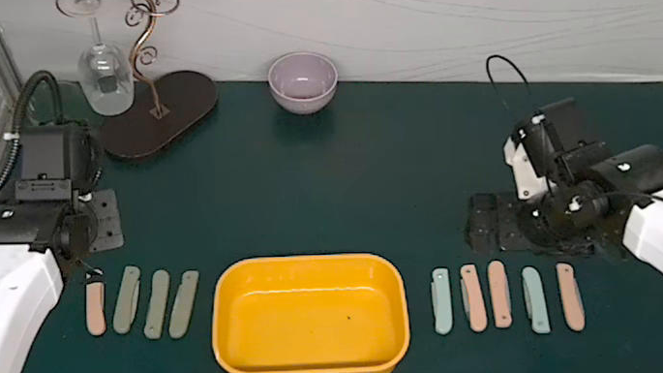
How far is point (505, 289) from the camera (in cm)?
98.6
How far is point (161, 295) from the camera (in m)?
0.981
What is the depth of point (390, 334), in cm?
93.7
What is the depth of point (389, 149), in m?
1.245
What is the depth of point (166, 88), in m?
1.207
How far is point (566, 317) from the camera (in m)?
0.959
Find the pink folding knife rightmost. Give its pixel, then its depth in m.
(501, 300), 0.973 m
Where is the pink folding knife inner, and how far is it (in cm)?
(475, 301), 96.9 cm
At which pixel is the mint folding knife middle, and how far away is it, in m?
(537, 310), 0.965 m
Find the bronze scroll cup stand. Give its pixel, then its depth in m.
(170, 110), 1.181 m
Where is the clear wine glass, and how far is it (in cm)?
(108, 83), 94.6 cm
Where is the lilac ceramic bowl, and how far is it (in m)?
(302, 82), 1.205 m
